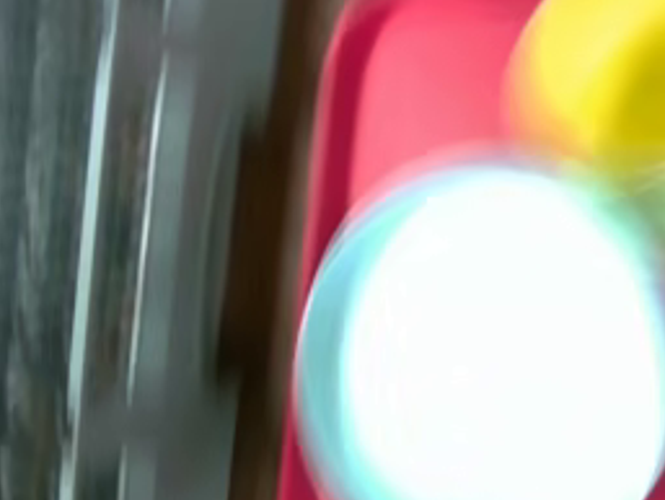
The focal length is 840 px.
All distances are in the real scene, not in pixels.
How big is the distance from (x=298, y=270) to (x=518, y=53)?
160 millimetres

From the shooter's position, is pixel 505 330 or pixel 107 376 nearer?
pixel 505 330

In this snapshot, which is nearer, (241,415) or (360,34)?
(360,34)

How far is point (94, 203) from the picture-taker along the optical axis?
39.9cm

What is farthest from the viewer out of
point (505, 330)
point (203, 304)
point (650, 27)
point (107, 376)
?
point (203, 304)

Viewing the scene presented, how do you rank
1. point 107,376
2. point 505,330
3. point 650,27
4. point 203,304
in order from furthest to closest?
point 203,304, point 107,376, point 505,330, point 650,27

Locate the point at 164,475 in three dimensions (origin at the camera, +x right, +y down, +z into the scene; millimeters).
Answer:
(-87, 118, 440)

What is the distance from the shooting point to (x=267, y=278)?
468 mm

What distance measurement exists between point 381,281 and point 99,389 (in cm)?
14.4

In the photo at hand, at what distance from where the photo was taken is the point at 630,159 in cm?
27.1

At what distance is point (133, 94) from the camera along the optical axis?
1.351 ft

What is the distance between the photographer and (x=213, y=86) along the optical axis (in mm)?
443

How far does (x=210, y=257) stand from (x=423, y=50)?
5.98 inches

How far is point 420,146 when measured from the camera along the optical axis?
1.349 feet

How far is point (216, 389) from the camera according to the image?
1.511ft

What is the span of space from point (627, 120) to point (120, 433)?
28.0 cm

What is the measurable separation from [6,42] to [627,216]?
352 mm

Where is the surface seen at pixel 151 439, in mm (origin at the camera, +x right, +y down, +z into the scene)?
(-91, 97, 431)

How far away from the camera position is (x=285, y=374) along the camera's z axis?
45.6cm

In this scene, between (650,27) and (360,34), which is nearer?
(650,27)

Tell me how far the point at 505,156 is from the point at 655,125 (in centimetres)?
11.4

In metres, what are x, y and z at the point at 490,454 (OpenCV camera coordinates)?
(0.073, 0.094, 0.373)

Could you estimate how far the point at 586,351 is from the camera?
13.76 inches
